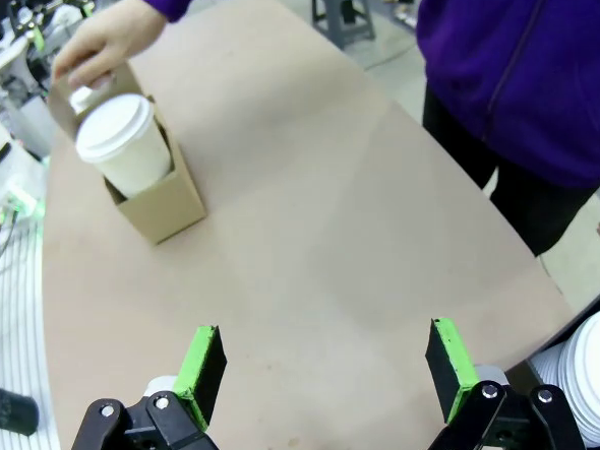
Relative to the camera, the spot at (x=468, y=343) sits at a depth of 32.3 centimetres.
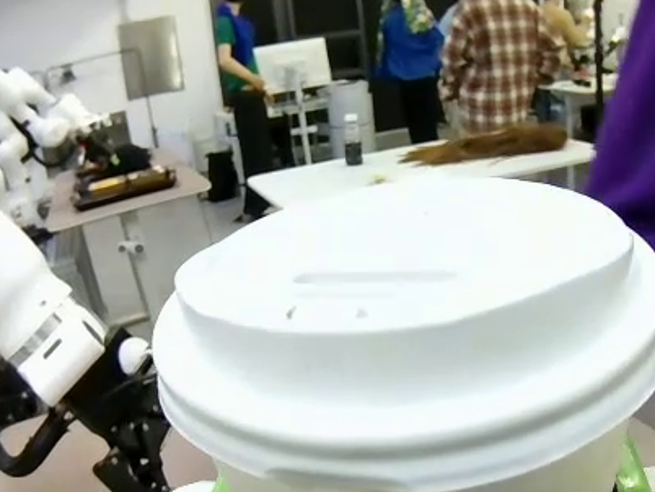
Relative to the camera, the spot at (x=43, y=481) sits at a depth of 69.6 centimetres.
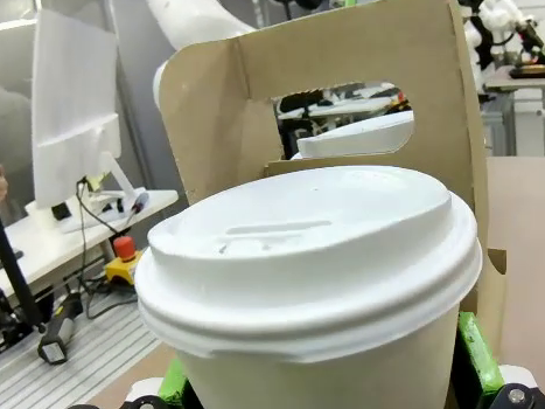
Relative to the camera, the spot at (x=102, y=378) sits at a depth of 56.4 centimetres.
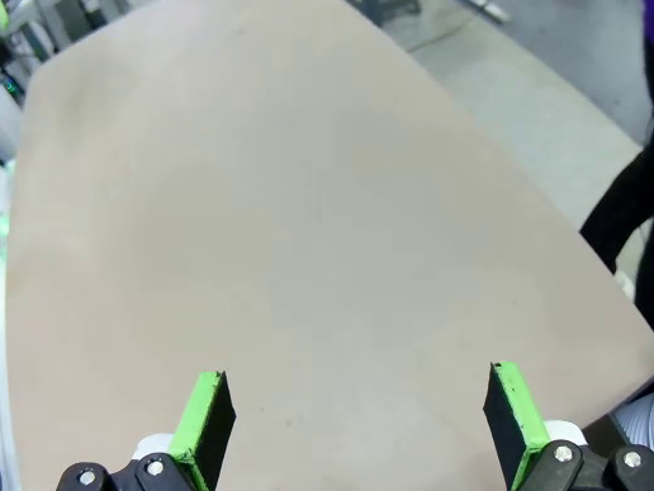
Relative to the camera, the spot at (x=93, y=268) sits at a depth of 47.6 centimetres.
